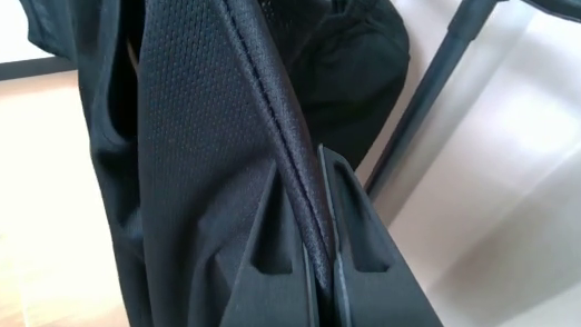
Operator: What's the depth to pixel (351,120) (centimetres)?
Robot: The camera is 56.6 cm from pixel (351,120).
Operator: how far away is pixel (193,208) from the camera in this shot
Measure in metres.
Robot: That's 0.146 m.
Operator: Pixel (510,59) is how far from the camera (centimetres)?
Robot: Looks like 45.8 cm.
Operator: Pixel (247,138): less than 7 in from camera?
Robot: Yep
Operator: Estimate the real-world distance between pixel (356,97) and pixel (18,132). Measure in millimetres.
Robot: About 1448 mm, straight-line.
